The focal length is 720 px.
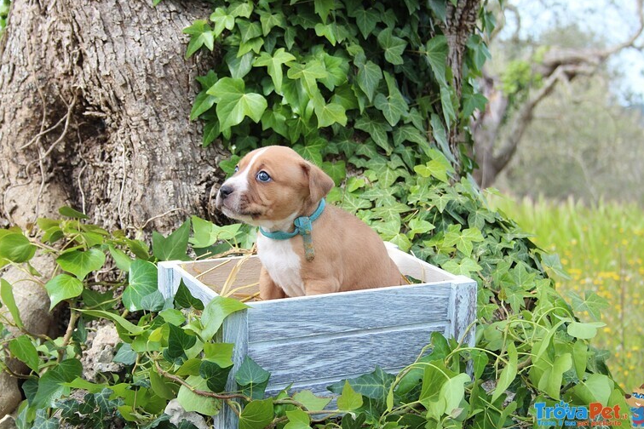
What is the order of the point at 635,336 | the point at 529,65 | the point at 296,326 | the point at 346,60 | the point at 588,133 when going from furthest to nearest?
the point at 588,133 > the point at 529,65 > the point at 635,336 > the point at 346,60 > the point at 296,326

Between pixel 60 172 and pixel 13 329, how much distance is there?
859 mm

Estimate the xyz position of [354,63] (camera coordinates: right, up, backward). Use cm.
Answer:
(16, 72, -339)

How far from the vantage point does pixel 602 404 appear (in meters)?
2.29

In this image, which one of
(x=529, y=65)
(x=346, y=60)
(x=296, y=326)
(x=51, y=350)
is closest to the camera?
(x=296, y=326)

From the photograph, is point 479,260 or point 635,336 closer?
point 479,260

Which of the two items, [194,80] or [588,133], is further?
[588,133]

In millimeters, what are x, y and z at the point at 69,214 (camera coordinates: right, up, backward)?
(-1081, -2, -3079)

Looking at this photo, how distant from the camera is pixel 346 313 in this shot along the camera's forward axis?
7.43 ft

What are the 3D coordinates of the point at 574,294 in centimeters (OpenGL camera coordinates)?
(103, -33, -292)

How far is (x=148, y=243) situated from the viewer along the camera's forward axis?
3.29 meters

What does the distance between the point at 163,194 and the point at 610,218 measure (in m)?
5.85

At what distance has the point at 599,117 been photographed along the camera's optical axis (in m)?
15.3

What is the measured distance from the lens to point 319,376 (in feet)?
7.48

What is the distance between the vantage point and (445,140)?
376 centimetres

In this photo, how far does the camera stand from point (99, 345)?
9.80ft

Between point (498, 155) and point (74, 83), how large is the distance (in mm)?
7841

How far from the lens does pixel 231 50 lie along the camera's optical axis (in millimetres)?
3347

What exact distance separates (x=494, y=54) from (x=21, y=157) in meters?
11.5

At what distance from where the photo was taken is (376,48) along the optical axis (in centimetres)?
355

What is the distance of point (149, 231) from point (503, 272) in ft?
5.22

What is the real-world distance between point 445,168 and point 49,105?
1.95m

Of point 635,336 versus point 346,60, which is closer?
point 346,60
